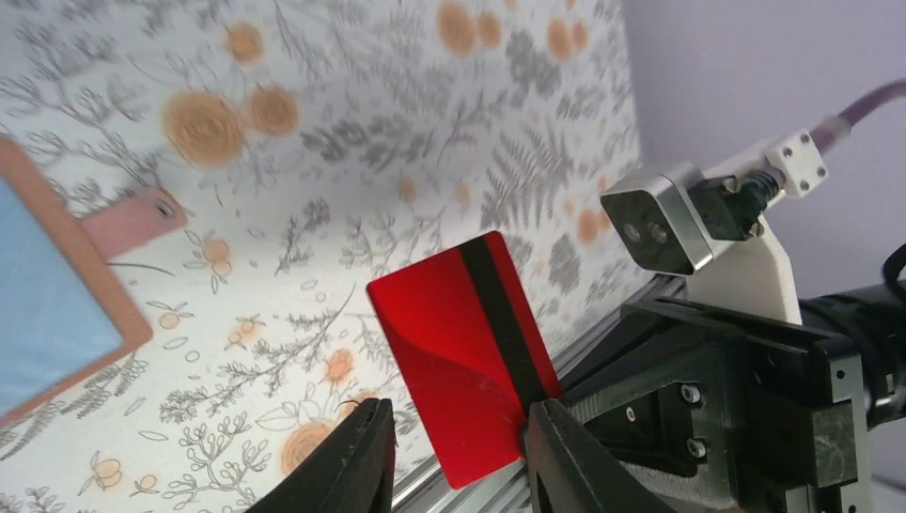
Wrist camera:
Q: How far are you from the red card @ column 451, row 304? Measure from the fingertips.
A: 7.1 centimetres
